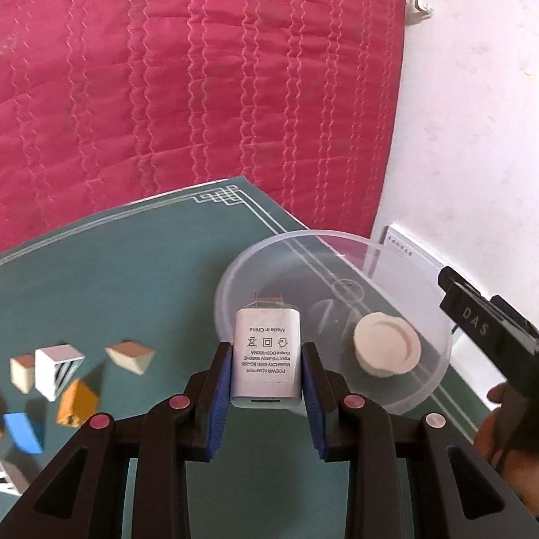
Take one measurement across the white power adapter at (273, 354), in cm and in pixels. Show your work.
Actual span ≈ 2.8 cm
Opposite edges: (232, 354), (300, 354)
Span in pixels = 300 - 232 = 68 px
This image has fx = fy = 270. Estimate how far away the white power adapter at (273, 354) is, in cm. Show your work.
Distance from the camera = focal length · actual span / span in pixels = 270 · 2.8 / 68 = 11.1 cm
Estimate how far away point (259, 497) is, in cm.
14.3
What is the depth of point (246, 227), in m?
0.381
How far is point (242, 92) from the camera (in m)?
0.415
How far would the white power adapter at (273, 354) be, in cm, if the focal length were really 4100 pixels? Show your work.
Distance from the camera = focal length · actual span / span in pixels = 4100 · 2.8 / 68 = 168.8 cm
